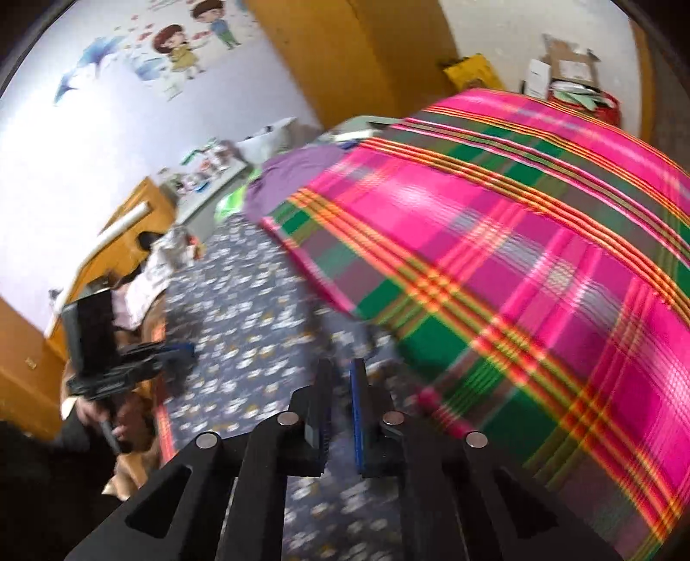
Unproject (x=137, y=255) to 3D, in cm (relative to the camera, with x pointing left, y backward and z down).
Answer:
(116.7, -115.3, -23.0)

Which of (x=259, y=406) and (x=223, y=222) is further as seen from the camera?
(x=223, y=222)

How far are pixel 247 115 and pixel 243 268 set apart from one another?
1.532 metres

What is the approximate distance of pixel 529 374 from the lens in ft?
0.398

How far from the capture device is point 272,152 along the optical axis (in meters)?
1.256

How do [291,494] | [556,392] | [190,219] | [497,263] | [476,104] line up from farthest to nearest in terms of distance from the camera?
[190,219]
[476,104]
[497,263]
[291,494]
[556,392]

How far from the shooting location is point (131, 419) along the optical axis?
222 millimetres

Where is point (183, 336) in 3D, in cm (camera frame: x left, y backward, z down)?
(19.0, -26.9, 4.8)

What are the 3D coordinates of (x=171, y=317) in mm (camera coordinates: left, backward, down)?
(229, -298, 28)

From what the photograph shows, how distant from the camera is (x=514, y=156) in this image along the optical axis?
8.50 inches

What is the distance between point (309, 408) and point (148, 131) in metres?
1.694

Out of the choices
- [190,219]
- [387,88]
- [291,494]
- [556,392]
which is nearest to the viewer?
[556,392]

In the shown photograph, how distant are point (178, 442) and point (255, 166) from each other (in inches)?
56.35

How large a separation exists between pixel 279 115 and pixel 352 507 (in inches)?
72.05

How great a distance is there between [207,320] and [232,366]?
8.0 cm

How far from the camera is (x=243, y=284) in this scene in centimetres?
25.1

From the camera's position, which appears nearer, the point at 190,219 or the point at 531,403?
the point at 531,403

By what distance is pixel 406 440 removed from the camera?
0.066 m

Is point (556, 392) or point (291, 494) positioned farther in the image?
point (291, 494)

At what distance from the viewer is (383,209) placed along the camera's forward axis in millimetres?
248

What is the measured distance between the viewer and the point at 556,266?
0.144 meters

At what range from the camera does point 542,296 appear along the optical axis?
140 mm

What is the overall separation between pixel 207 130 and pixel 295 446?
1.693 meters
